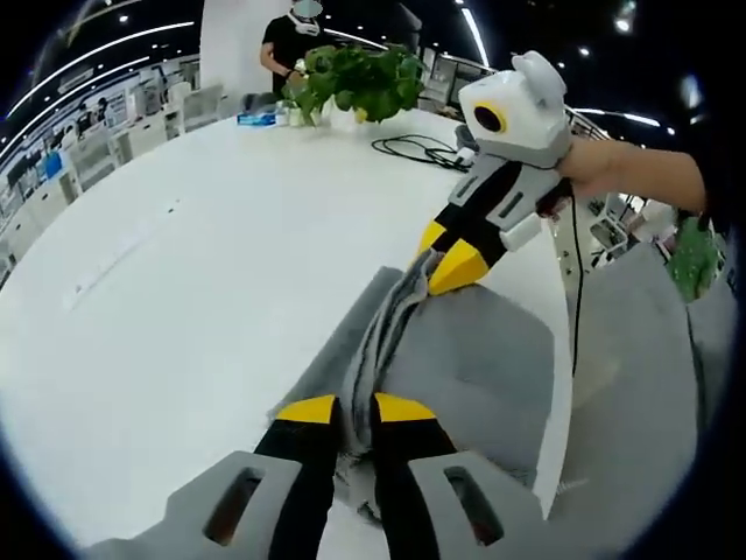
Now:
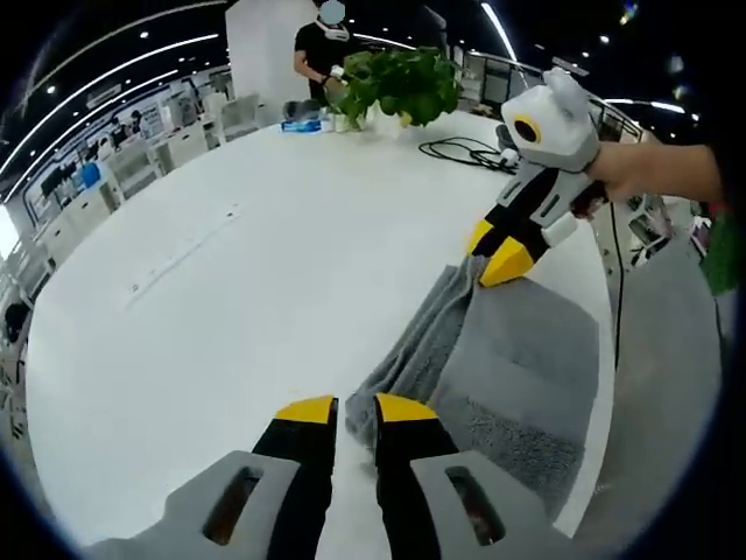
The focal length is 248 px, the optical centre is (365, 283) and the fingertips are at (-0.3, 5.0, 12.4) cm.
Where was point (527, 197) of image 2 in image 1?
[484, 195]
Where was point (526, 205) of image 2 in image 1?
[482, 204]
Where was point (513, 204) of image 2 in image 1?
[468, 203]
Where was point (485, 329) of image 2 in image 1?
[430, 343]
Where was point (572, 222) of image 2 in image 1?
[537, 224]
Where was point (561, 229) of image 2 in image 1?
[523, 232]
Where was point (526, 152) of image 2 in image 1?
[486, 143]
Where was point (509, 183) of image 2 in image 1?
[464, 180]
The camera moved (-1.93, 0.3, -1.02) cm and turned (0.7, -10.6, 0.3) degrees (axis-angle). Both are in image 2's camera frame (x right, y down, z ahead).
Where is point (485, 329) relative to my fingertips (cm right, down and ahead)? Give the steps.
In image 1: (430, 343)
Lens distortion: too large to triangulate
Depth by eye ~ 17.8 cm
Right of the camera ~ 9.6 cm
Down from the camera ~ 3.6 cm
From the fingertips = (right, down, depth) - fingertips = (9.6, 3.6, 17.8) - (-0.3, 5.0, 12.4) = (9.9, -1.4, 5.4) cm
Would the fingertips close on that exact spot? no
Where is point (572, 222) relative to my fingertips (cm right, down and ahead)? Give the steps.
In image 1: (537, 224)
Lens distortion: too large to triangulate
Depth by eye ~ 13.5 cm
Right of the camera ~ 16.0 cm
Down from the camera ~ -4.7 cm
From the fingertips = (right, down, depth) - fingertips = (16.0, -4.7, 13.5) - (-0.3, 5.0, 12.4) = (16.3, -9.7, 1.1) cm
Would the fingertips close on that exact spot? no
